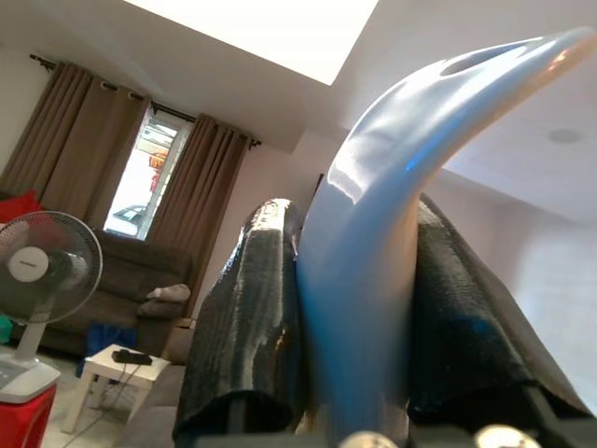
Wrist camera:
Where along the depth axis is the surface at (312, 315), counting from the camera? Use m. Roughly 0.063m.
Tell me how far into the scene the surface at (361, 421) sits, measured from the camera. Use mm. Roughly 65mm.
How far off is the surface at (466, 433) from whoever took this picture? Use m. Roughly 0.079m.
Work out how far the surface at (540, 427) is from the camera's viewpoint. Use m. Roughly 0.076m.
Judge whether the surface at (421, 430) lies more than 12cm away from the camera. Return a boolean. False
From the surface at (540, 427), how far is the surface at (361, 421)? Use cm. Roughly 4.0cm.
